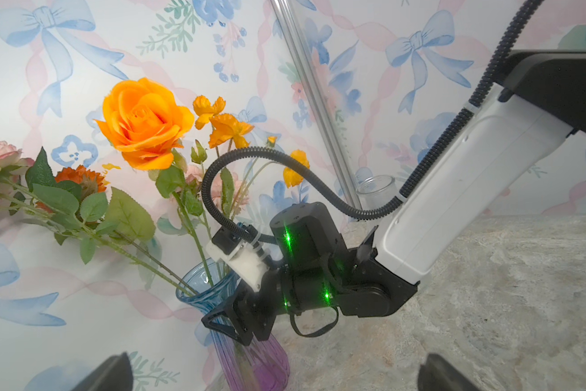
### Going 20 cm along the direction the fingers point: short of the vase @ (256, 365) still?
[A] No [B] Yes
B

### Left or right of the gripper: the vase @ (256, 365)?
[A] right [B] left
B

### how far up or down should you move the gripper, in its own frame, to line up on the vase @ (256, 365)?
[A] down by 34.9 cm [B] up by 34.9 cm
A

